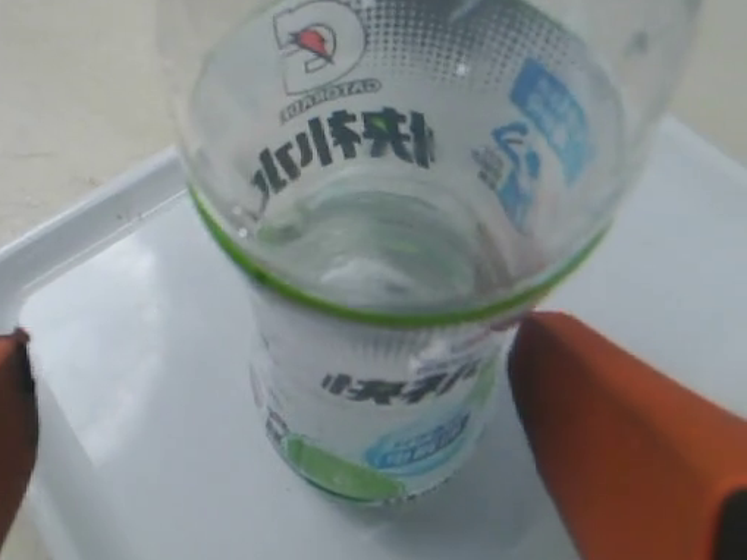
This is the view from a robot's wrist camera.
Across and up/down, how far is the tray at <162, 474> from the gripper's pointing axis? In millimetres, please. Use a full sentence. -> Aligning the claw with the tray at <162, 474> in the tool frame takes 35 millimetres left and 86 millimetres down.
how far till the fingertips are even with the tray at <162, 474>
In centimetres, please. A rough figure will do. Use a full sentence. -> In the pointing direction, the distance still to close between the jaws and the tray at <162, 474> is 8 centimetres.
